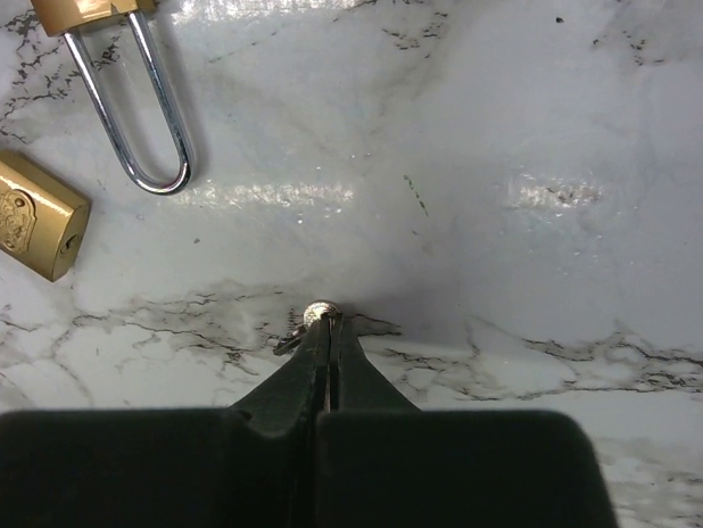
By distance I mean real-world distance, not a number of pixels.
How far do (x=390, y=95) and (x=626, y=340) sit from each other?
0.101 m

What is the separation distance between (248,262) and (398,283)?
5.1 centimetres

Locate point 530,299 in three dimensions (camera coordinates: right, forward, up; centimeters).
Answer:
(5.4, 13.4, -1.1)

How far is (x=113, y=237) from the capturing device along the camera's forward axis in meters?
0.158

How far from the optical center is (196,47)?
120mm

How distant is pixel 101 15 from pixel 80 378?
0.159 metres

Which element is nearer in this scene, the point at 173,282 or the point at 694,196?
the point at 694,196

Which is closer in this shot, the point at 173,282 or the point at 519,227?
the point at 519,227

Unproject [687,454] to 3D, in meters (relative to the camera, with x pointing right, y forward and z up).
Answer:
(0.114, 0.148, -0.064)

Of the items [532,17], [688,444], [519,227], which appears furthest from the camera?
[688,444]

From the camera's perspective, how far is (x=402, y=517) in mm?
29

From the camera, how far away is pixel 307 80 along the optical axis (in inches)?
4.65

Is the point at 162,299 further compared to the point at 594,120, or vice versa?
the point at 162,299

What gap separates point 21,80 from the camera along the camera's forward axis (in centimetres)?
13.6

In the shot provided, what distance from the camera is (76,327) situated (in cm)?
18.5

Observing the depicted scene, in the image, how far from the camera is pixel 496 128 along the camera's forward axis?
113 millimetres

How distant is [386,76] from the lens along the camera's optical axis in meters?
0.113

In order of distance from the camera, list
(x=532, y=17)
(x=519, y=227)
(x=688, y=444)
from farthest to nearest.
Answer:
(x=688, y=444) → (x=519, y=227) → (x=532, y=17)

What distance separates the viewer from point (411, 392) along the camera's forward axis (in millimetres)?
162

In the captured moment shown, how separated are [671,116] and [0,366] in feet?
0.915

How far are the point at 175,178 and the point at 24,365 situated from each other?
0.144 m

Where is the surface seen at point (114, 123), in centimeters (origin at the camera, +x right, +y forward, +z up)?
(-7.0, 13.1, 4.1)

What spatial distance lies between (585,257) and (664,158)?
0.031m
